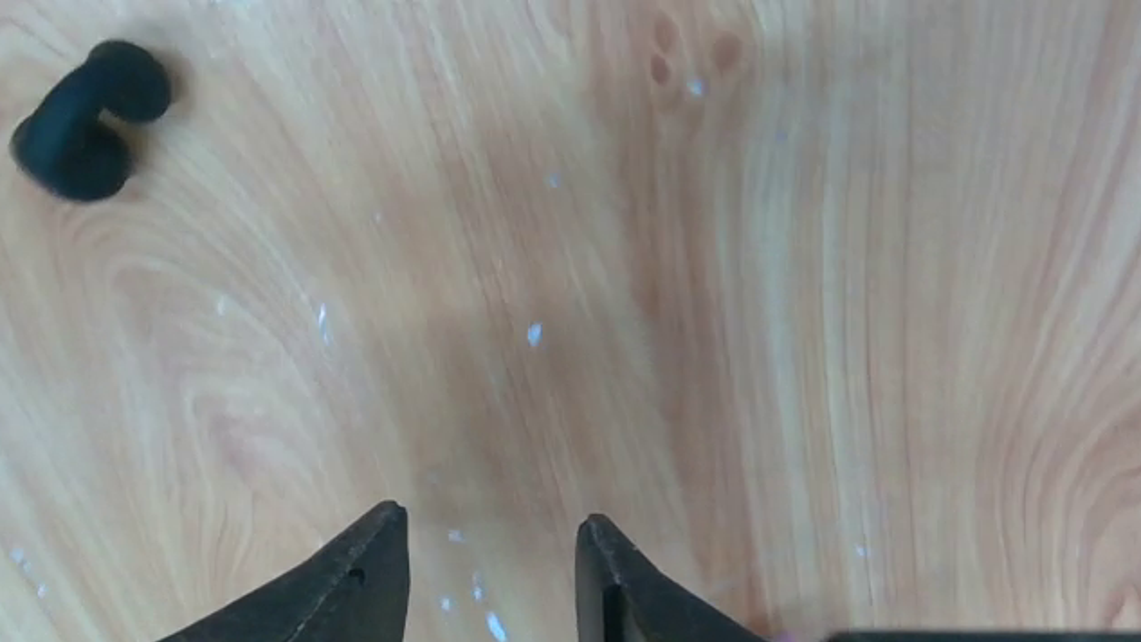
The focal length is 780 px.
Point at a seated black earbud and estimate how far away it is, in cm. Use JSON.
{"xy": [69, 148], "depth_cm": 12.4}
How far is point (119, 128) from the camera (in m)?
0.129
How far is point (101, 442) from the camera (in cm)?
15.3
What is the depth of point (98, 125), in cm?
12.6
